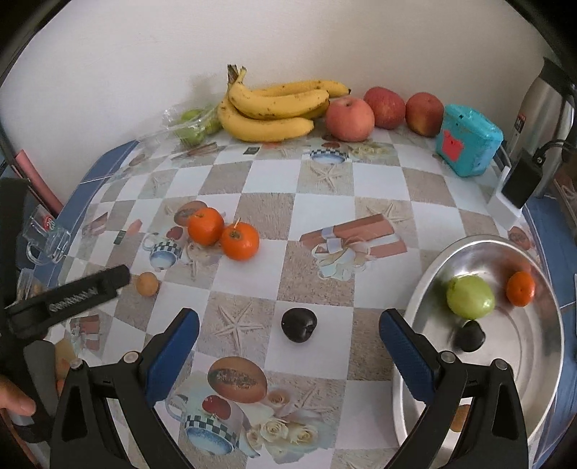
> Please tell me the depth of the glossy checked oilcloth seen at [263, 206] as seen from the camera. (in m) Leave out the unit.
0.246
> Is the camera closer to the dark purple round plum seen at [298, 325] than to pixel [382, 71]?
yes
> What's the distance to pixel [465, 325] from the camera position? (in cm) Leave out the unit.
13.4
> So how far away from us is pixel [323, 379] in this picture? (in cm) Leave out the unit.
15.0
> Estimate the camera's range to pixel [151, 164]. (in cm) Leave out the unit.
35.2
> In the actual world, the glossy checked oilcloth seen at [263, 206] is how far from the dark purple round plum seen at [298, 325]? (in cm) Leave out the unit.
14.2
